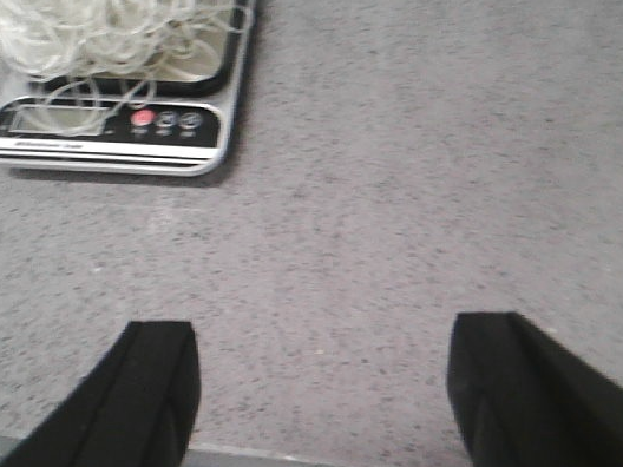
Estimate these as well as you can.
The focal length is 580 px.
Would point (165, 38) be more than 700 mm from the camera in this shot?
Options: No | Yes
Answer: No
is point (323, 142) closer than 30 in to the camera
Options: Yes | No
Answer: Yes
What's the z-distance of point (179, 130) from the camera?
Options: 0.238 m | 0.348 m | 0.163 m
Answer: 0.348 m
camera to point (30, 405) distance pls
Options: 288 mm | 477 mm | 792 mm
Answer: 288 mm
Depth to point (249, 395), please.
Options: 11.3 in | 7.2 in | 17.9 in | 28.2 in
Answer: 11.3 in
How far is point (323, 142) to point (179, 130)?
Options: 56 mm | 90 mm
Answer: 90 mm
